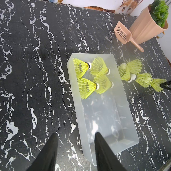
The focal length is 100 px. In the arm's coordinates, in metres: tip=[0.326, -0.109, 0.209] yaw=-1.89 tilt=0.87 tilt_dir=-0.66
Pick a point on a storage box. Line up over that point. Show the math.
Storage box: at (103, 115)
Where the gripper would land: (51, 126)
Gap right in the picture ≈ 0.175 m
Gap up in the picture ≈ 0.027 m
Picture right, in the arm's axes = (cos(yaw), sin(yaw)) = (cos(-1.89), sin(-1.89)) = (-0.314, -0.949)
Picture up, in the arm's axes = (-sin(yaw), cos(yaw)) = (0.949, -0.314)
Move = gap right × picture right + gap up × picture up = 0.175 × (-0.314, -0.949) + 0.027 × (0.949, -0.314) = (-0.029, -0.175) m
New position = tip + move = (0.326, -0.109) + (-0.029, -0.175) = (0.297, -0.284) m
Length of the move = √((-0.029)² + (-0.175)²) = 0.177 m
Lined up to begin with (within 0.02 m)? 0.177 ≥ 0.02, so no
